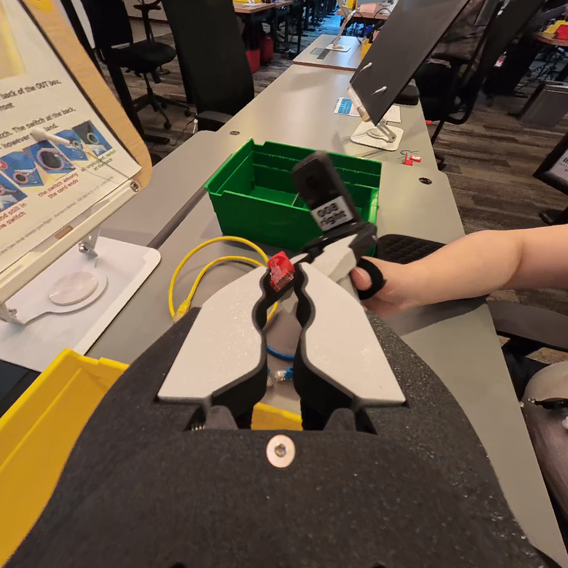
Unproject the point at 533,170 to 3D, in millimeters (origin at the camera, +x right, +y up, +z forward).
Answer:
(2378, 1080, 2273)

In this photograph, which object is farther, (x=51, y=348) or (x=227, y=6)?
(x=227, y=6)

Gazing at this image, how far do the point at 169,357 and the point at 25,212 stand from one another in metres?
0.271

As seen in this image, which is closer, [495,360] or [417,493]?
[417,493]

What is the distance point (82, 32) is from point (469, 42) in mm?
2145

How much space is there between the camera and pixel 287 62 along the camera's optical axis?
14.288 ft

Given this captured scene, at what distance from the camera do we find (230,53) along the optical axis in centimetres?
122.3

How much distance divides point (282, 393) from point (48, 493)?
0.234 m

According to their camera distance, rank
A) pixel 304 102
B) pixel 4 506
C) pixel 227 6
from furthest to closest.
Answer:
1. pixel 227 6
2. pixel 304 102
3. pixel 4 506

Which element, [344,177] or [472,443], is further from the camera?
[344,177]

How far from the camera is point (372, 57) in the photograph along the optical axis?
0.816 meters

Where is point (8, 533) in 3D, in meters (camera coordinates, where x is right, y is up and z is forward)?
(-0.221, -0.201, 0.191)

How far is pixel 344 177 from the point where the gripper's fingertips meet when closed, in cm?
44.5

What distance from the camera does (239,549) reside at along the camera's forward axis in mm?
38

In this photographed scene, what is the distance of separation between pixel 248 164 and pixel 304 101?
33.01 inches

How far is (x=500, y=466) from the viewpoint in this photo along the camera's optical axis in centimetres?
26.2

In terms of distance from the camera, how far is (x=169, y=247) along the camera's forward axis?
0.439 m

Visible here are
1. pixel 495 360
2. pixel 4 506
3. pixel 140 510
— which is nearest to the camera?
pixel 140 510

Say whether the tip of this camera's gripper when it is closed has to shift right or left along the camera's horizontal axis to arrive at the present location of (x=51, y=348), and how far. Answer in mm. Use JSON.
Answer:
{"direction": "left", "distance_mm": 299}

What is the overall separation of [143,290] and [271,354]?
0.229m

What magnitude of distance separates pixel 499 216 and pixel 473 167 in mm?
772

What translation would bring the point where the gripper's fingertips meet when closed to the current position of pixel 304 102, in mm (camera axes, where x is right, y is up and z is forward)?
(94, 811, 934)

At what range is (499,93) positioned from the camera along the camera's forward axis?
3665mm

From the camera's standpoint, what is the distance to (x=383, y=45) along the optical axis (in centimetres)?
76.2

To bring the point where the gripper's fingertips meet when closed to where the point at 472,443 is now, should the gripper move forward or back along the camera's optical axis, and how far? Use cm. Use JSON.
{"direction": "back", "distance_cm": 8.9}

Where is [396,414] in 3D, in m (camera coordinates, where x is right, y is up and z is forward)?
(0.028, -0.033, 0.060)

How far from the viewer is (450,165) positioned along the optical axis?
225.8cm
